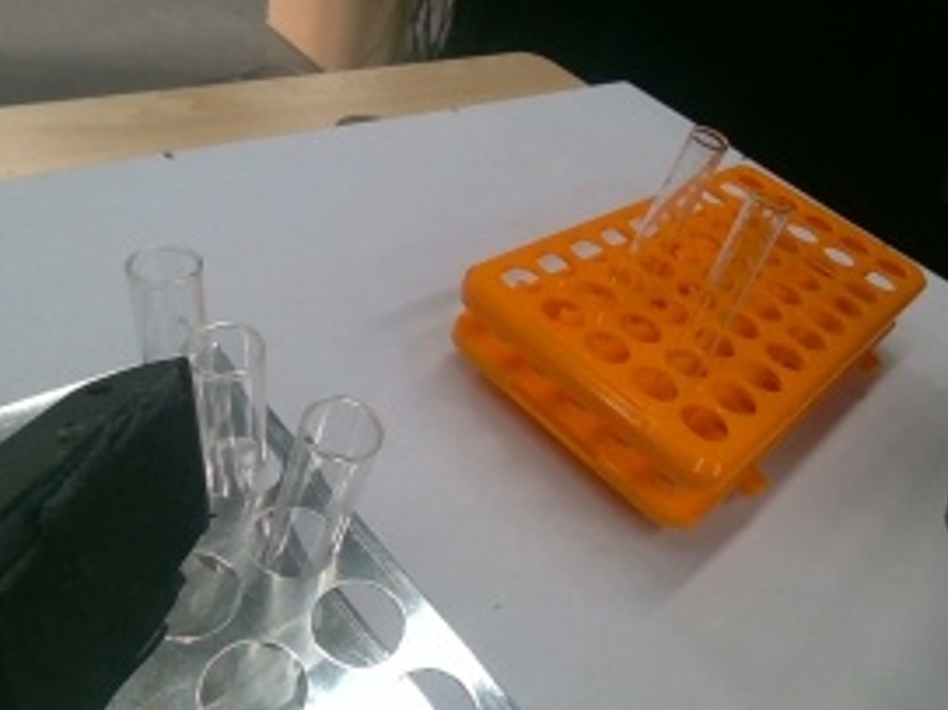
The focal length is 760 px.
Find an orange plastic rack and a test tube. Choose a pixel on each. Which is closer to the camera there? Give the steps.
Orange plastic rack: at (662, 410), depth ≈ 26.1 cm
Test tube: at (166, 267), depth ≈ 16.1 cm
Depths: 16.1 < 26.1
Answer: test tube
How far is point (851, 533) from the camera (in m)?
0.312
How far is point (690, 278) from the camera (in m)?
0.332
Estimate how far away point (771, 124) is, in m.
1.187
